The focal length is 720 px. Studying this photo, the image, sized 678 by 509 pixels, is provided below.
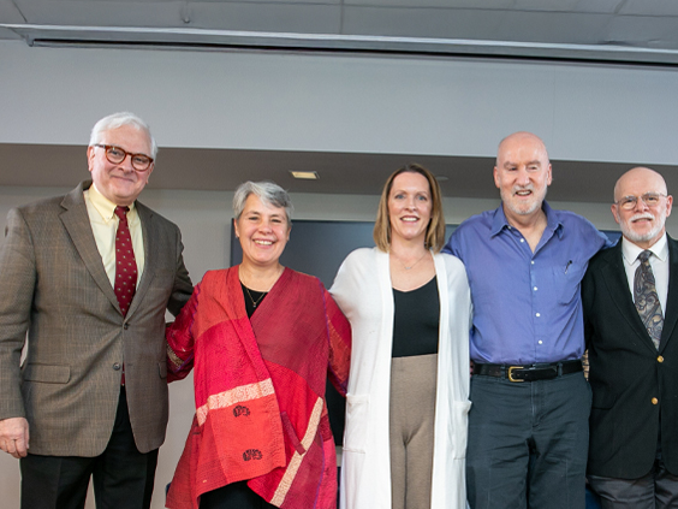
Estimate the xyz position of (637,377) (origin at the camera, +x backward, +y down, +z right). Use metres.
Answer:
(-2.24, 0.40, 0.96)

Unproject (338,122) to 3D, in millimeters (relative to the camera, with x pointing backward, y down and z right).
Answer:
(-3442, -630, 4)

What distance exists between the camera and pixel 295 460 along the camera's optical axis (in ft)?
6.98

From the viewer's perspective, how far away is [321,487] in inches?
85.2

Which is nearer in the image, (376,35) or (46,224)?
(46,224)

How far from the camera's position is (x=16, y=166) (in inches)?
155

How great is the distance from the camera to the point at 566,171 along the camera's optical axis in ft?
11.8

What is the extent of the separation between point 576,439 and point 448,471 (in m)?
0.43

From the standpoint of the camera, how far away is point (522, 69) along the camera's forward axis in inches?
135

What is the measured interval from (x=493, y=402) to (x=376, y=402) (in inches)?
14.8

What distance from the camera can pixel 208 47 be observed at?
3.43 metres

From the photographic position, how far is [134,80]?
11.5 ft

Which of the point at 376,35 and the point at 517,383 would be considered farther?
the point at 376,35

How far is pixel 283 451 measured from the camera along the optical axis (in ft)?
6.89

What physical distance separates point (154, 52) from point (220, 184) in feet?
2.97

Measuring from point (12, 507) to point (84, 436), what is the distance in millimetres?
2606

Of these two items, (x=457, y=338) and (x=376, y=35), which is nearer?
(x=457, y=338)

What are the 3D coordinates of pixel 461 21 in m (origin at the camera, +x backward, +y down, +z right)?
(-3.11, -1.02, 0.54)

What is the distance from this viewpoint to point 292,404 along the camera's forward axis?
218 centimetres

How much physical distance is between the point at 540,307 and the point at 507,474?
1.76 feet

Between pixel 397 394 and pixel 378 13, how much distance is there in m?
1.69
